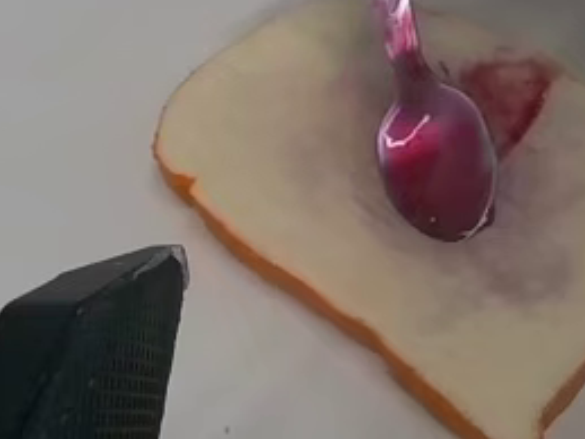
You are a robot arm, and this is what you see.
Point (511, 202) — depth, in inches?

8.2 inches

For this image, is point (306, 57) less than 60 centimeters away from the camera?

Yep

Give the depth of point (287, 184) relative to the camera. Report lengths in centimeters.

21.8 centimeters

